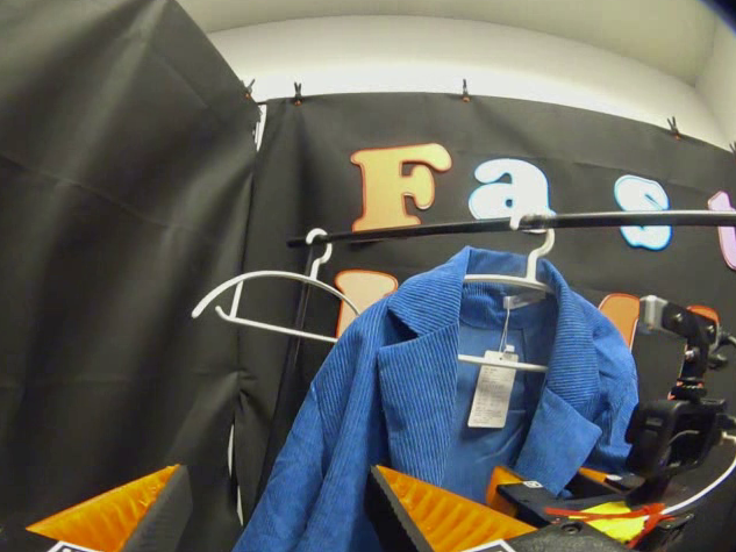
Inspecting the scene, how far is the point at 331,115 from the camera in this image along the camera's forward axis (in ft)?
3.603

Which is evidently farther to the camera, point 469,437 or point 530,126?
point 530,126

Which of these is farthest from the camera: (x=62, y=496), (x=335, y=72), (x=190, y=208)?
(x=335, y=72)

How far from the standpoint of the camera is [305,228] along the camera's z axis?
104.5 centimetres

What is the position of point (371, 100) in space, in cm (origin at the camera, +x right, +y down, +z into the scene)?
(4.1, -63.9, 108.2)

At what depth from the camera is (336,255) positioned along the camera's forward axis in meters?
0.946

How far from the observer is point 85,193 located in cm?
49.8

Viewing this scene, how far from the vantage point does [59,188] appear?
0.439 m

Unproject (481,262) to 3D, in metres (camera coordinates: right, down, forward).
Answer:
(0.127, -0.018, 0.398)

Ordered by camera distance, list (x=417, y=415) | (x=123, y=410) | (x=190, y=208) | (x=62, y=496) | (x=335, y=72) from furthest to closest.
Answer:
(x=335, y=72) > (x=190, y=208) > (x=123, y=410) > (x=62, y=496) > (x=417, y=415)

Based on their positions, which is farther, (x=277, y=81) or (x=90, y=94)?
(x=277, y=81)

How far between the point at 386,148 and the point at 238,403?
36.47 inches

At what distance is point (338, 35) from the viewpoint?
5.649ft

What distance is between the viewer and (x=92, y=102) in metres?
0.465

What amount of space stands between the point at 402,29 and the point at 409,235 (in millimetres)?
1965

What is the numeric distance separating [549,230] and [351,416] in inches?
12.09

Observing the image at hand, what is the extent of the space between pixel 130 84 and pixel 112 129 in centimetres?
12.9

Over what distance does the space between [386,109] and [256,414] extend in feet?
3.604

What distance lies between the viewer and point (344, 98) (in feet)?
3.637

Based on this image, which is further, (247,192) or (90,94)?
(247,192)

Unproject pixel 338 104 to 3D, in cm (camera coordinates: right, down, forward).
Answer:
(-6.6, -64.3, 110.7)

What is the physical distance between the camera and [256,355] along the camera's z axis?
37.64 inches

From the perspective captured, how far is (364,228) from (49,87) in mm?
798
